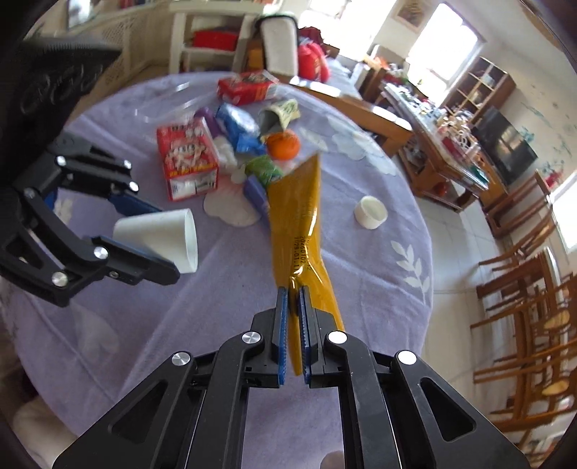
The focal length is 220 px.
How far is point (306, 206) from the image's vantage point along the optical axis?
0.121m

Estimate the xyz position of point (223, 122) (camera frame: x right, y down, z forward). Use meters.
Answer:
(-0.068, -0.124, 0.203)

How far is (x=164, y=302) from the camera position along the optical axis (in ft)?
0.416

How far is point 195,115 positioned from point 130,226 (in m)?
0.186

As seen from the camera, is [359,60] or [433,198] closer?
[433,198]

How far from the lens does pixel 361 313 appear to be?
0.530ft

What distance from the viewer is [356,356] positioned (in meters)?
0.065

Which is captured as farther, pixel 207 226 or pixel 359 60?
pixel 359 60

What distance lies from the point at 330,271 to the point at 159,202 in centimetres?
15.2

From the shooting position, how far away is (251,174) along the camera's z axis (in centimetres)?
18.8

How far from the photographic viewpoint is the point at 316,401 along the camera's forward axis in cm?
11.9

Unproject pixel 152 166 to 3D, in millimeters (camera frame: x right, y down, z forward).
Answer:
(-128, -71, 173)

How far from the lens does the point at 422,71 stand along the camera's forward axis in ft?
7.491

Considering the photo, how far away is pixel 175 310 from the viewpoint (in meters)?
0.127

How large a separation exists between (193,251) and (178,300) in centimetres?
4.2

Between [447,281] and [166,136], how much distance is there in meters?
1.647

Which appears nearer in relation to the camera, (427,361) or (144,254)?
(144,254)
